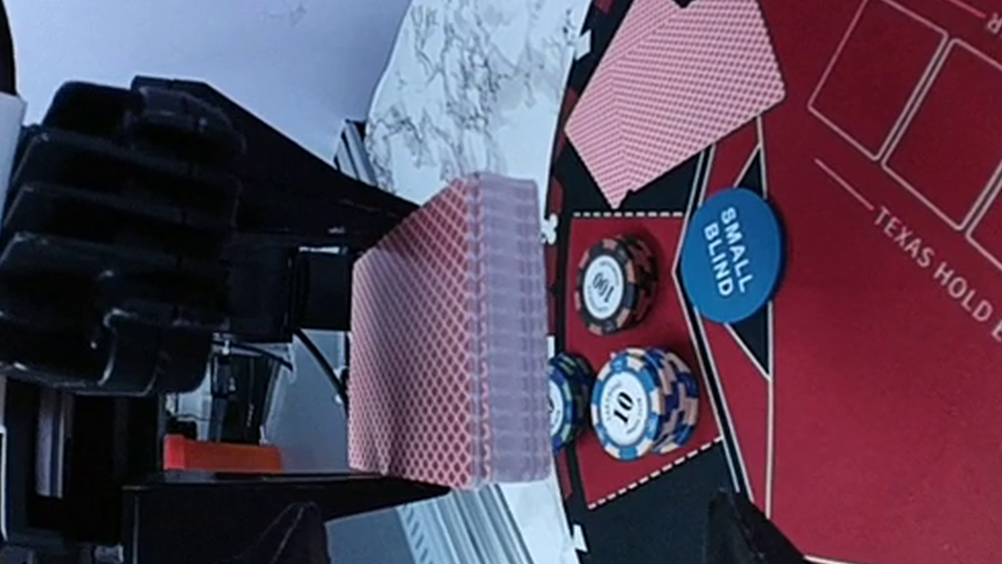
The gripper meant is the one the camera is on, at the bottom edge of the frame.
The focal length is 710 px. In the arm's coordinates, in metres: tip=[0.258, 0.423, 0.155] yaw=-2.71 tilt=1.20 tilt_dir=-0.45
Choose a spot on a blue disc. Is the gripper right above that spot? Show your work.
Blue disc: pixel (729, 262)
Going straight down, the gripper lands at: (943, 449)
Gap right in the image ≈ -0.073 m
Gap up in the image ≈ 0.072 m
Image right, in the arm's axes = (cos(yaw), sin(yaw)) = (cos(-2.71), sin(-2.71)) = (-0.908, -0.418)
Image up, in the arm's axes = (-sin(yaw), cos(yaw)) = (0.418, -0.908)
Move = gap right × image right + gap up × image up = -0.073 × (-0.908, -0.418) + 0.072 × (0.418, -0.908) = (0.096, -0.035) m
Target = tip + move = (0.258, 0.423) + (0.096, -0.035) = (0.354, 0.388) m
Distance to move = √(0.096² + (-0.035)²) = 0.102 m
Lined up (within 0.02 m)? 0.102 ≥ 0.02, so no
